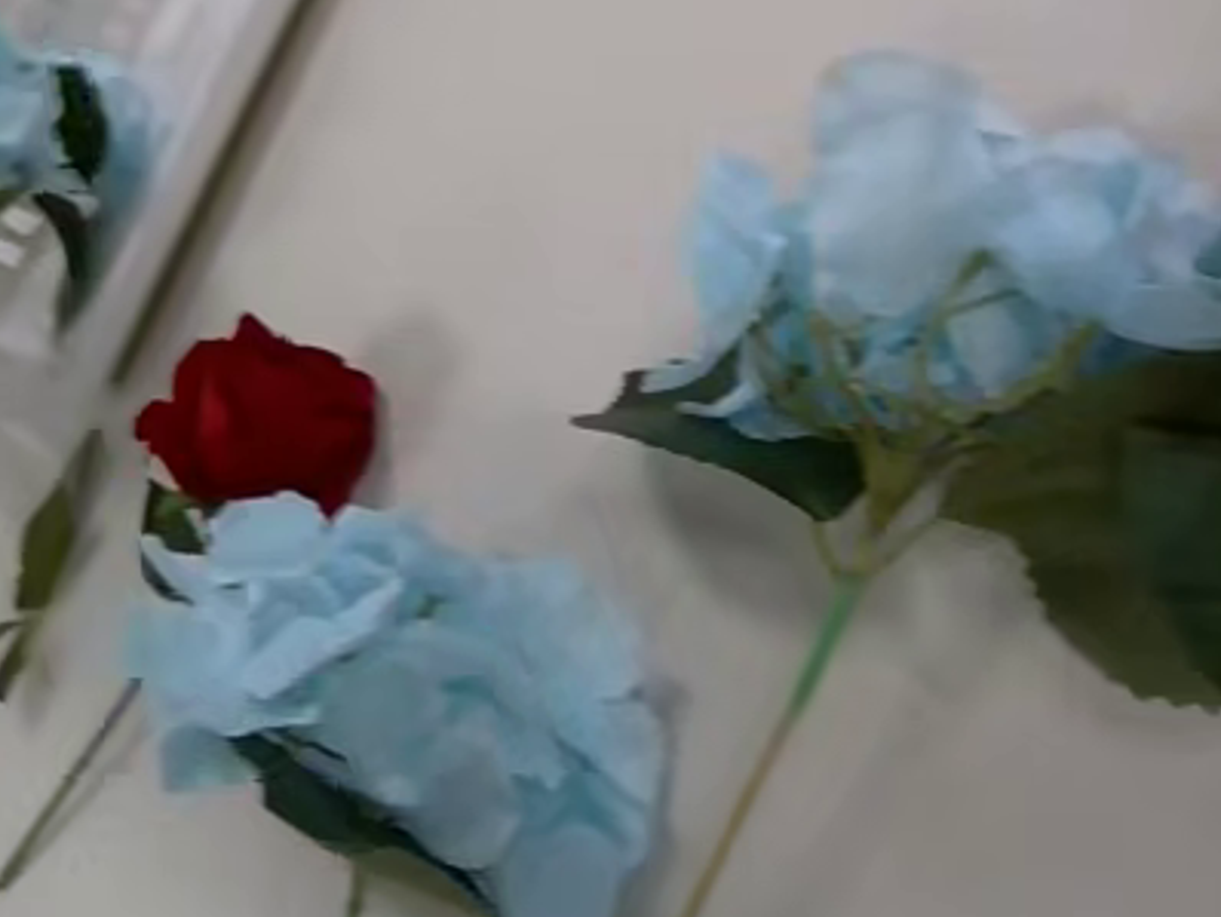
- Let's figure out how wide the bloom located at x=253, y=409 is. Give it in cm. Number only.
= 7.9
